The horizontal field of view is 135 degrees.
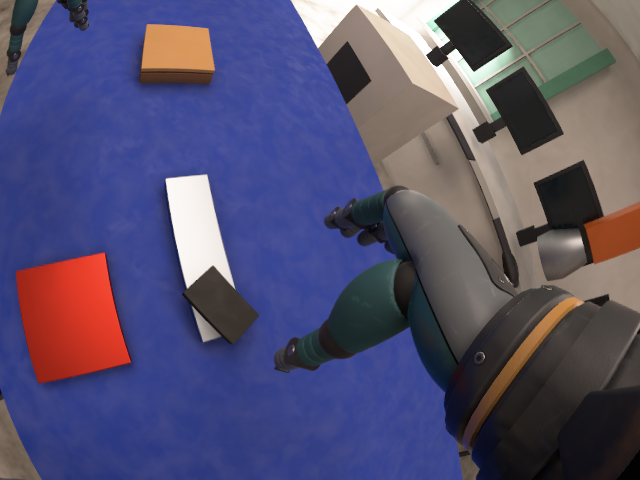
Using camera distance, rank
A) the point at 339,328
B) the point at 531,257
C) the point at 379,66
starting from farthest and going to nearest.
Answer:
1. the point at 531,257
2. the point at 379,66
3. the point at 339,328

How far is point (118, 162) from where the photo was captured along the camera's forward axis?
35.6cm

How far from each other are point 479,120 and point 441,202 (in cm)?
212.8

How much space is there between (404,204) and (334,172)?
0.531 metres

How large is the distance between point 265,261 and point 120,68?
524 millimetres

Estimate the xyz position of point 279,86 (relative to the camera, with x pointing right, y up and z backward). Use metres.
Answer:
(-0.105, 0.397, -0.621)

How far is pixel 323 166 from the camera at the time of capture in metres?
0.615

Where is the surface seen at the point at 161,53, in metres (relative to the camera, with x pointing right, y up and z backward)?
(-0.330, 0.388, -0.404)

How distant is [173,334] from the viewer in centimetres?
34.2

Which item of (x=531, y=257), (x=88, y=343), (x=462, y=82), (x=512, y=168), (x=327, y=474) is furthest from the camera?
(x=462, y=82)

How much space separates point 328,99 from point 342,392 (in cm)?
74.3

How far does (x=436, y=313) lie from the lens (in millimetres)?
76

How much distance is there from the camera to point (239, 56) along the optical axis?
1.896 ft

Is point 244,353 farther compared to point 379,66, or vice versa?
point 379,66

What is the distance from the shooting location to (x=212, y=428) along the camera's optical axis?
322 mm

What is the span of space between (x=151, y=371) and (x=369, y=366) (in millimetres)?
411

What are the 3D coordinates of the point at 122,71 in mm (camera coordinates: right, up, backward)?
(-415, 354, -387)

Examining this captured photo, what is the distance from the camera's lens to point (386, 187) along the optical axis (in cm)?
214.3

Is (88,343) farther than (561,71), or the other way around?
(561,71)

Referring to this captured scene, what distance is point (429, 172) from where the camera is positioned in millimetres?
1900

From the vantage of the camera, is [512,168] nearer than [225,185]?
No

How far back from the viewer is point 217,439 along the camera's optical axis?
31.8 cm

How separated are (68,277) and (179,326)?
0.604 feet
